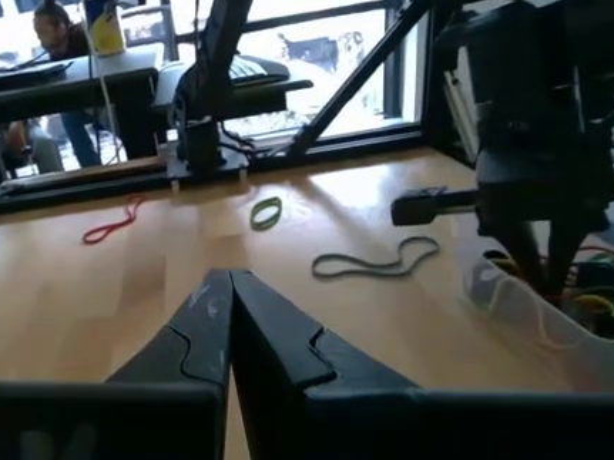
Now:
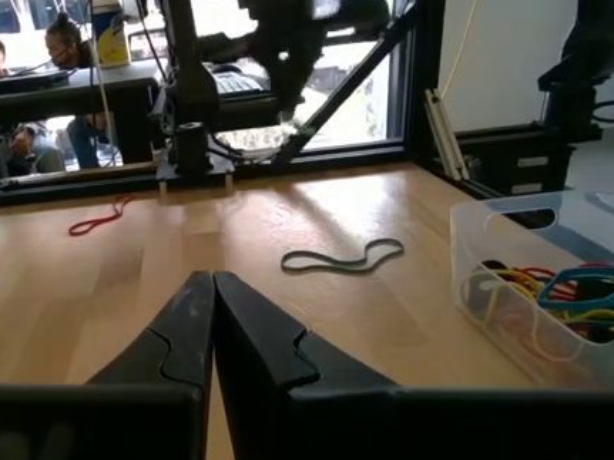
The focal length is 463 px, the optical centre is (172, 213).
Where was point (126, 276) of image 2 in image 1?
[150, 290]
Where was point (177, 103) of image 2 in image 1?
[188, 100]
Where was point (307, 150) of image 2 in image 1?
[321, 139]
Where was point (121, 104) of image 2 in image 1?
[121, 94]
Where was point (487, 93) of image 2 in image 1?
hidden
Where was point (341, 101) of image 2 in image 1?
[356, 89]
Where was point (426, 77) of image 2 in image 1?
[445, 57]
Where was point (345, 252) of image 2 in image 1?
[377, 254]
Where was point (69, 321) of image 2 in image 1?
[97, 344]
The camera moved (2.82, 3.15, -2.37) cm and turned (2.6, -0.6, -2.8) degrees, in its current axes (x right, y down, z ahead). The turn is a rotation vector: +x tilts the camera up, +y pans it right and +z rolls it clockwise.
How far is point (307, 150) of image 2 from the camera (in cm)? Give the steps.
In image 1: (321, 139)
Lens distortion: small
Without the rotation = (321, 139) rotated by (-2.6, 0.6, 2.8) degrees = (328, 168)
Parallax in x = 328 - 307 = 21 px
Pixels from centre = 328 - 172 = 156 px
Depth = (focal length * move right - pixels from centre * move ahead) / parallax = (463 * 2.82 - 156 * (-2.37)) / 21 = (1305.66 - (-369.72)) / 21 = 1675.38 / 21 = 79.8 cm
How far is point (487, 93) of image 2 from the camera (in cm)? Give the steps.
In image 1: hidden, so can't triangulate
Estimated depth ~ 84.5 cm
